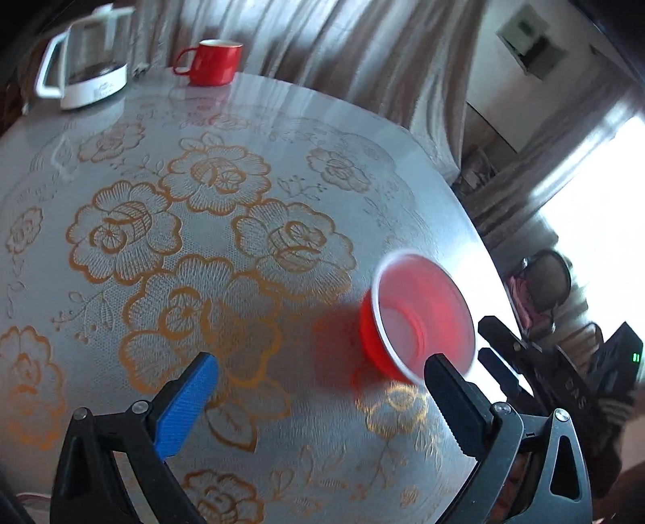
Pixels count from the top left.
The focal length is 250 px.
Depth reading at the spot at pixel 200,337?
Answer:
I'd estimate 14.3 cm.
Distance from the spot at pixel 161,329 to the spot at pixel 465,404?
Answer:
Close to 16.6 cm.
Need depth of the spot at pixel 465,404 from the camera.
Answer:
It's 6.7 cm away.
